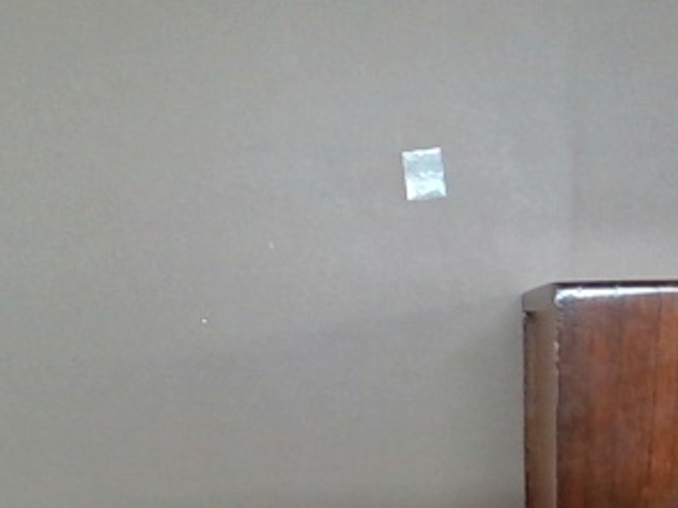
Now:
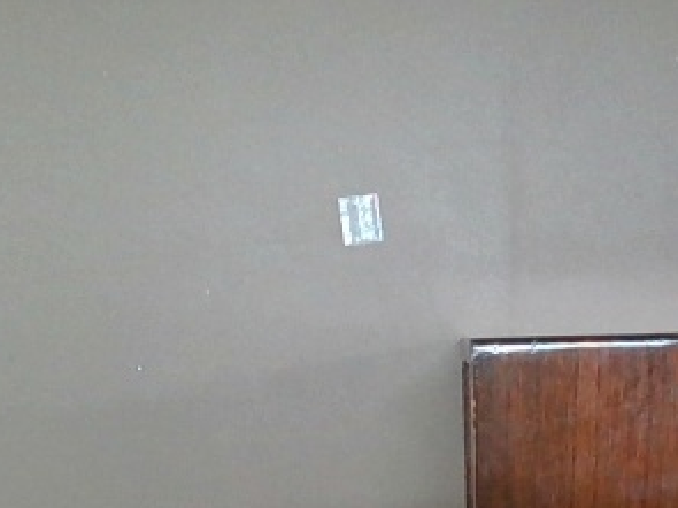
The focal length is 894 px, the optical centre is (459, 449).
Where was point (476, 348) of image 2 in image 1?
[559, 291]
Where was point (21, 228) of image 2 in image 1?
[90, 181]
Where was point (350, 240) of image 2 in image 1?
[414, 194]
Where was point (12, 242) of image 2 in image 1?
[81, 195]
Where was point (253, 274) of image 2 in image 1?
[318, 228]
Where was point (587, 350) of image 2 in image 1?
[669, 294]
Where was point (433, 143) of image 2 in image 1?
[497, 98]
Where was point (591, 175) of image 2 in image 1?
[655, 131]
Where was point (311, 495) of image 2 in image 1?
[372, 448]
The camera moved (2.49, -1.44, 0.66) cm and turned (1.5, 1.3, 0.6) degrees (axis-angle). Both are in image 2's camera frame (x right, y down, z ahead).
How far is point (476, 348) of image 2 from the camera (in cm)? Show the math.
In image 1: (559, 291)
Lens distortion: small
Without the rotation = (559, 291) rotated by (-1.5, -1.3, -0.6) degrees = (537, 314)
Parallax in x = 537 - 476 = 61 px
Pixels from centre = 537 - 459 = 78 px
Depth = (focal length · move right - pixels from centre · move ahead) / parallax = (894 · 2.49 - 78 · 0.66) / 61 = (2226.06 - 51.48) / 61 = 2174.58 / 61 = 35.6 cm
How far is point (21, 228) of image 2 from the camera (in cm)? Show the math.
In image 1: (90, 181)
Lens distortion: small
Without the rotation = (90, 181) rotated by (-1.5, -1.3, -0.6) degrees = (66, 208)
Parallax in x = 66 - 21 = 45 px
Pixels from centre = 66 - 459 = -393 px
Depth = (focal length · move right - pixels from centre · move ahead) / parallax = (894 · 2.49 - (-393) · 0.66) / 45 = (2226.06 - (-259.38)) / 45 = 2485.44 / 45 = 55.2 cm
